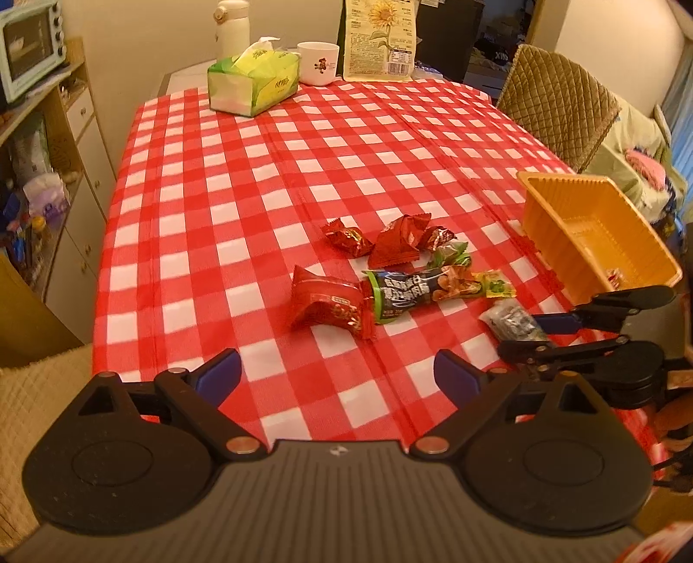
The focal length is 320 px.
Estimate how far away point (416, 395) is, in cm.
22.0
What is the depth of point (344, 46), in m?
0.568
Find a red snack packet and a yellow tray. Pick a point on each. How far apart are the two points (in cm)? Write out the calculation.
Red snack packet: at (350, 239), depth ≈ 28.6 cm
Yellow tray: at (583, 225), depth ≈ 39.4 cm
Offset across the image ≈ 37.5 cm
Depth offset = 39.4 − 28.6 = 10.8 cm
Straight-line distance = √(offset across the image² + depth offset²) = √(37.5² + 10.8²) = 39.0 cm
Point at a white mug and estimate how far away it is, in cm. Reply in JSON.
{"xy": [318, 57], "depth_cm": 52.1}
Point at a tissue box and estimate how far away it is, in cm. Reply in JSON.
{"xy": [244, 85], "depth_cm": 41.8}
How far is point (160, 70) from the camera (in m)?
0.954
